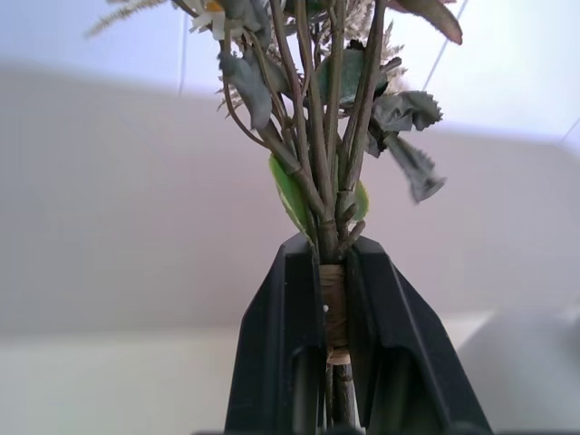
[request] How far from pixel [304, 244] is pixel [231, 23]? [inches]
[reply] Roughly 2.3 in.
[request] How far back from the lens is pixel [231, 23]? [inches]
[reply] 3.5 in.
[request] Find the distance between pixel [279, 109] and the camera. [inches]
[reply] Somewhere near 3.7 in.
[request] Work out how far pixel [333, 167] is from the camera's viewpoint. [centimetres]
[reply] 9.5 cm, roughly.
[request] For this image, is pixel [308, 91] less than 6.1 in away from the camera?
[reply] yes
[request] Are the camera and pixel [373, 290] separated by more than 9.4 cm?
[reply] no
